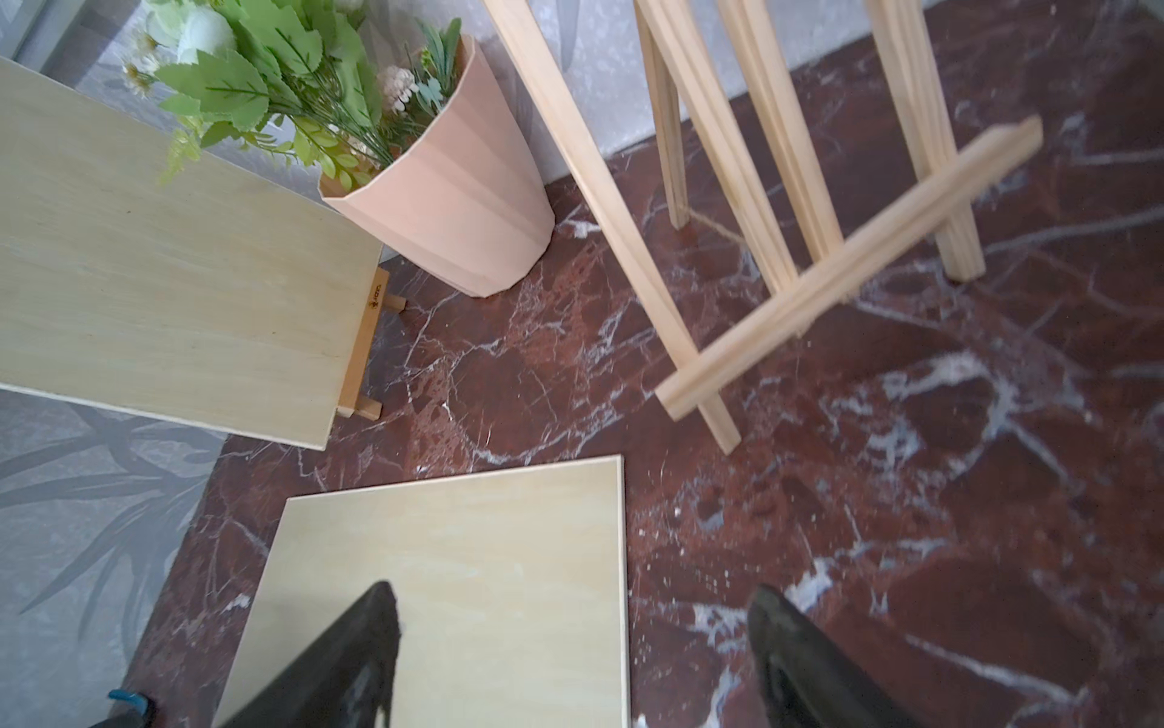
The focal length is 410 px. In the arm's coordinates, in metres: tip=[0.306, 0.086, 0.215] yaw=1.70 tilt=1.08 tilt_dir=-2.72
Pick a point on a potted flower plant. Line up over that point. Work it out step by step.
Potted flower plant: at (479, 193)
Going straight down, the gripper lands at: (731, 620)
Offset right in the image ≈ -0.142 m
Offset up in the image ≈ 0.316 m
Image right, in the arm's axes = (cos(yaw), sin(yaw)) = (cos(1.70), sin(1.70)) = (-0.129, 0.992)
Image up, in the arm's axes = (-sin(yaw), cos(yaw)) = (-0.992, -0.129)
Move = offset right × image right + offset up × image up = -0.142 × (-0.129, 0.992) + 0.316 × (-0.992, -0.129) = (-0.295, -0.182) m
Goal = tip + move = (0.306, 0.086) + (-0.295, -0.182) = (0.011, -0.096) m
Distance to move = √((-0.295)² + (-0.182)²) = 0.347 m
Lined up to begin with (within 0.02 m)? 0.347 ≥ 0.02, so no
